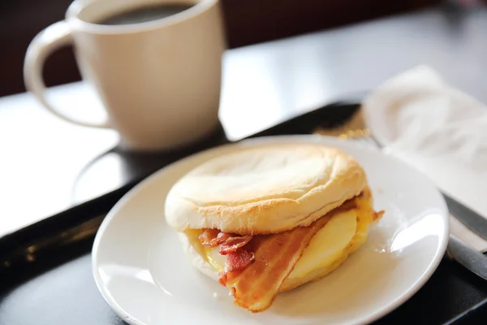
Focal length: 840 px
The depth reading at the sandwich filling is 403 mm.
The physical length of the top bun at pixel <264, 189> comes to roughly 101 mm.
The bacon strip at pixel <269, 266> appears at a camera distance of 400 mm.
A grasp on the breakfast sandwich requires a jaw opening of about 96 mm.
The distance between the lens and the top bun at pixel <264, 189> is 421 mm.
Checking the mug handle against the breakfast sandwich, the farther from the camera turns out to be the mug handle.
